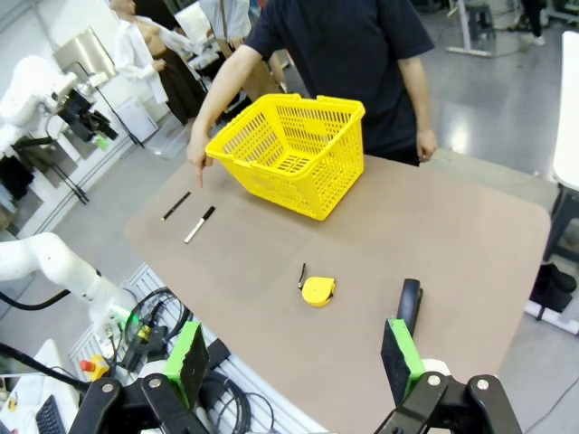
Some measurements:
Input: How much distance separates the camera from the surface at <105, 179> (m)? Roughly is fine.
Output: 3.9 metres
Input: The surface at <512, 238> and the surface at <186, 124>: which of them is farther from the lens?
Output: the surface at <186, 124>
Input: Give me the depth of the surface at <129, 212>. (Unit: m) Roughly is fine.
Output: 3.0 metres
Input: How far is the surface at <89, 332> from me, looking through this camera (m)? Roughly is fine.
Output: 1.1 metres
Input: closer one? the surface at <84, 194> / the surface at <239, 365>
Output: the surface at <239, 365>
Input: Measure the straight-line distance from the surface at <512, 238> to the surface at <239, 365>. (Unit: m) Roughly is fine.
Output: 0.7 metres
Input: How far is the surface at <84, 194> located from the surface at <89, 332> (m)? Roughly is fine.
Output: 3.5 metres
